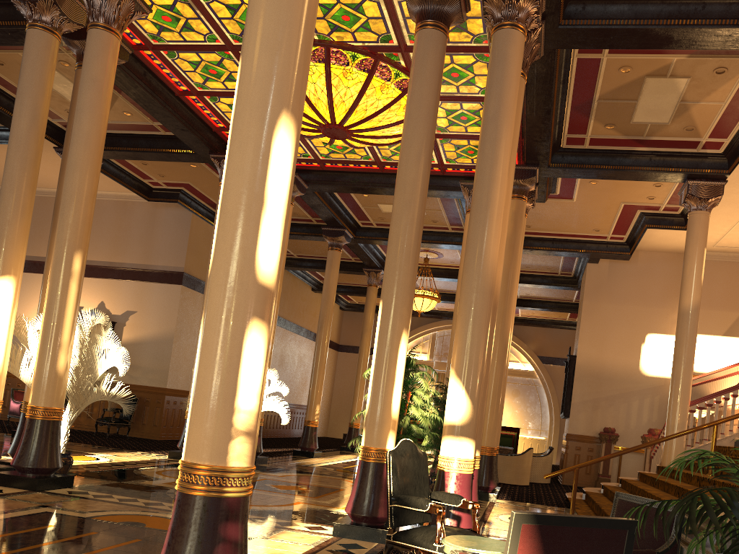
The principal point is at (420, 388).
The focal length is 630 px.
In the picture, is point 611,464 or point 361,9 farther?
point 611,464

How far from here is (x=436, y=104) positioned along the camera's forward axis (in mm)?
6622

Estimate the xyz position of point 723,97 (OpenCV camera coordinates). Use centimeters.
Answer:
(420, -408, 877)

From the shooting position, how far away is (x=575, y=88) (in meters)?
8.98

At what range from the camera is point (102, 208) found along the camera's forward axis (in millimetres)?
16675

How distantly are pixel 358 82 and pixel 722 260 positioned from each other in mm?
11158

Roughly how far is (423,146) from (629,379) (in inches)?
451

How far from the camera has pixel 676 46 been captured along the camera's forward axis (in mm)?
7306

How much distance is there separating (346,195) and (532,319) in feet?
47.2

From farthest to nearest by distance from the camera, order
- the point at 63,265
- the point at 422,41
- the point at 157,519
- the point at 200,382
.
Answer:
the point at 63,265, the point at 422,41, the point at 157,519, the point at 200,382

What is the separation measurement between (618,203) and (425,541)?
10.8 m

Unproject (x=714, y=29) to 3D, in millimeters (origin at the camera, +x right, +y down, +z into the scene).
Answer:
(3210, -3971, 6941)

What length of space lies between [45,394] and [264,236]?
17.5ft

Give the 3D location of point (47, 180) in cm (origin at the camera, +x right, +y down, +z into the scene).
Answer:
(-971, -540, 1627)

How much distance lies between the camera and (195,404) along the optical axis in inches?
120

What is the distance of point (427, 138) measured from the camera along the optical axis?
655cm

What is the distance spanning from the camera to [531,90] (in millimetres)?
8596

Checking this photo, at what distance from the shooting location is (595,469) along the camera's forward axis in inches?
642

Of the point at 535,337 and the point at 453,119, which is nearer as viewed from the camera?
the point at 453,119

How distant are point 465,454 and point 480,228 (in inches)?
89.7

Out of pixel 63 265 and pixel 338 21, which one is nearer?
pixel 63 265

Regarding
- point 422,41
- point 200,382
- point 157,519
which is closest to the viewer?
point 200,382

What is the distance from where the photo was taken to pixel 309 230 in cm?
1711
